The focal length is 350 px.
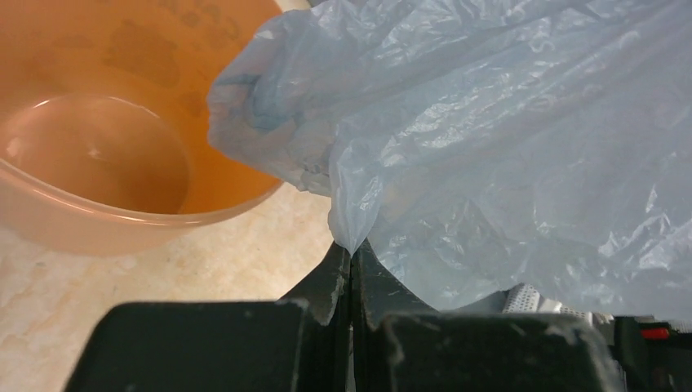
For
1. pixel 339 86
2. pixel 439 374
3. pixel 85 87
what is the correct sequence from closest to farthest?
1. pixel 439 374
2. pixel 339 86
3. pixel 85 87

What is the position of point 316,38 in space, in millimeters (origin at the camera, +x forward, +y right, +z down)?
(154, -16, -69)

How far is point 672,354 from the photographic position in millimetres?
2990

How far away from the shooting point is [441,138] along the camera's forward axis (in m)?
0.158

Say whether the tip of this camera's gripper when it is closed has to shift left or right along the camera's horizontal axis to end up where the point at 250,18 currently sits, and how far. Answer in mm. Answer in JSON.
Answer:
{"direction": "left", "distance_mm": 92}

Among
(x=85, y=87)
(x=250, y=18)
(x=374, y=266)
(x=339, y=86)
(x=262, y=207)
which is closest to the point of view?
(x=374, y=266)

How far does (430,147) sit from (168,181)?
0.392m

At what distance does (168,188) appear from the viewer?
44.1 cm

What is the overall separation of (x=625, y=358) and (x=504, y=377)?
143.70 inches

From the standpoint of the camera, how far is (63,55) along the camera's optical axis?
343mm

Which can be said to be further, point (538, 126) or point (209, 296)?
point (209, 296)

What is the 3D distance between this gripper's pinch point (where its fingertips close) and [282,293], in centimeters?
39.0

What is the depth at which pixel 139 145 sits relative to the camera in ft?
1.421

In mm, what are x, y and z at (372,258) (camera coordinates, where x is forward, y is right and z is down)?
(113, 7, 20)

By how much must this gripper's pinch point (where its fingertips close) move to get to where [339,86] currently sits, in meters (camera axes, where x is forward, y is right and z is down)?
(0.006, -0.006, -0.067)

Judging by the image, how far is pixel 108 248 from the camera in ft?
1.061

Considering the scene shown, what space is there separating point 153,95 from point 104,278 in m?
0.218

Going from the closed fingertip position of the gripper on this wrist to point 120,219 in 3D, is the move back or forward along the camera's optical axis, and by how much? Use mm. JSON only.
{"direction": "forward", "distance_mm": 43}

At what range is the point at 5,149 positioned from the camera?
1.143 ft

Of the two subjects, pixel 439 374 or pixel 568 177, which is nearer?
pixel 439 374

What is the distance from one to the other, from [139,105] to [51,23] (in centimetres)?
14.5

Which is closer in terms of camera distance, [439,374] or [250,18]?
[439,374]

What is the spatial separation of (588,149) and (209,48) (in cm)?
34.0

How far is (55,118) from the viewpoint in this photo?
0.383 meters

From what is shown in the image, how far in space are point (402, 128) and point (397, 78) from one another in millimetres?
23

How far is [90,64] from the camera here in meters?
0.373

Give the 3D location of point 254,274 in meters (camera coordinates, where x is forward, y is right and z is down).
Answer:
(0.485, -0.135, 0.108)
